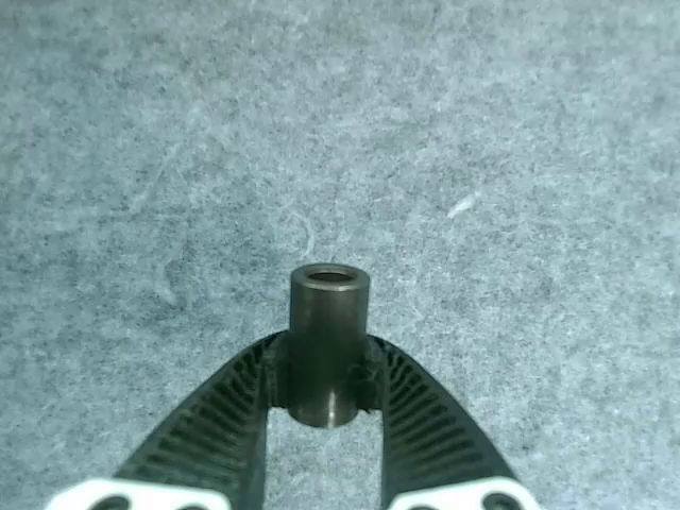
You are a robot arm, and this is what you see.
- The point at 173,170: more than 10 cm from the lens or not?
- Yes
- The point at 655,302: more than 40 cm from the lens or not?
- No
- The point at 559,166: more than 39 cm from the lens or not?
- No
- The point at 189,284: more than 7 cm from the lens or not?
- Yes
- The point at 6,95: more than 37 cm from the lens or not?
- No
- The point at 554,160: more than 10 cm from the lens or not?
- Yes
